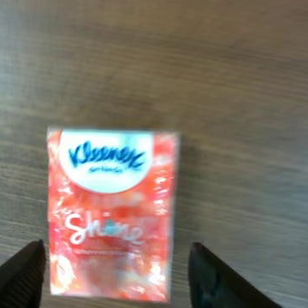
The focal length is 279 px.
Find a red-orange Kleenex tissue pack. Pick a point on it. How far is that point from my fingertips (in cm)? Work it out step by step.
Where the fingertips would meet: pixel (115, 255), depth ~ 9.5 cm
Red-orange Kleenex tissue pack: pixel (112, 215), depth ~ 11.1 cm
Forward = object depth - fingertip depth = 11.1 - 9.5 = 1.6 cm
Right of the fingertips ~ -0.1 cm
Down from the fingertips ~ -1.0 cm
Straight-line distance = sqrt(forward**2 + right**2 + down**2) = sqrt(1.6**2 + (-0.1)**2 + (-1.0)**2) = 1.9 cm
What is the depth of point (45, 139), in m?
0.140
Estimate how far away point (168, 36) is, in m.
0.131
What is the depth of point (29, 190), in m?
0.144
